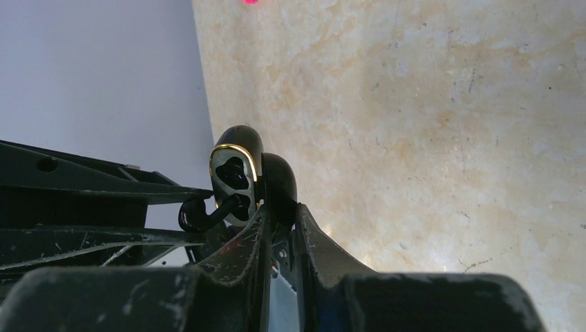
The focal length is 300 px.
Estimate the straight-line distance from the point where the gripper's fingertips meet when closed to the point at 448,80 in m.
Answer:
0.161

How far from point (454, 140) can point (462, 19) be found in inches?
3.29

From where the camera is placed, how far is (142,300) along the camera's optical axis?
3.2cm

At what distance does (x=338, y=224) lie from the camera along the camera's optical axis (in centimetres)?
37.7

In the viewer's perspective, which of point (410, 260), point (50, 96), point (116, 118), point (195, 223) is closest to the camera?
point (195, 223)

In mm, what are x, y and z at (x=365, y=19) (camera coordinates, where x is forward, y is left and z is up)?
(267, -65, 134)

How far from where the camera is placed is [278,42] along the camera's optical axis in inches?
15.52

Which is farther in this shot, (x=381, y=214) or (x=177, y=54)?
(x=177, y=54)

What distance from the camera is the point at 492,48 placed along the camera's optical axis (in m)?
0.189

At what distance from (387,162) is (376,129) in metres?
0.034

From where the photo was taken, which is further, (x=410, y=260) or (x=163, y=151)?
(x=163, y=151)

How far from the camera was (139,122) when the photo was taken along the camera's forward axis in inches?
27.05

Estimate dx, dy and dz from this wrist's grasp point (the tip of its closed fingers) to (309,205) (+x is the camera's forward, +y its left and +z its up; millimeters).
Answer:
(277, -28, -32)

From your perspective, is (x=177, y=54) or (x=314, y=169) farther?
(x=177, y=54)

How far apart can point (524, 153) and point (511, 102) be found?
34 mm

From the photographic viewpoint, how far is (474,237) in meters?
0.230

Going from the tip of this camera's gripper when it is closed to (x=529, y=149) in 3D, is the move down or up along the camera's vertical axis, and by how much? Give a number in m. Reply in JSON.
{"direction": "up", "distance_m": 0.032}

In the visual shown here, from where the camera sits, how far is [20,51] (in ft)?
1.798

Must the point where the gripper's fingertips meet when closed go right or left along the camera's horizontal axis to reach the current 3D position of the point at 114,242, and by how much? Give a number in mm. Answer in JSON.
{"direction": "left", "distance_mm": 82}

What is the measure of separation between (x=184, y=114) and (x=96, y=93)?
0.615ft

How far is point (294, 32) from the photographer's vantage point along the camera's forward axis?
1.181 feet

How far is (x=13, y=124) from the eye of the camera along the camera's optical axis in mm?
570

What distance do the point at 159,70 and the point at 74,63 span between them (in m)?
0.159

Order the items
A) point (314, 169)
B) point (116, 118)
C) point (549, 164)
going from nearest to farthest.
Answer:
point (549, 164) < point (314, 169) < point (116, 118)

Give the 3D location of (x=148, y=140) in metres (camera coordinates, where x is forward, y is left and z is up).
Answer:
(0.710, 0.344, 0.067)

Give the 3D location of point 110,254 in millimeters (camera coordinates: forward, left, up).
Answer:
(165, 102, -48)

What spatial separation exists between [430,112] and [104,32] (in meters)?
0.663
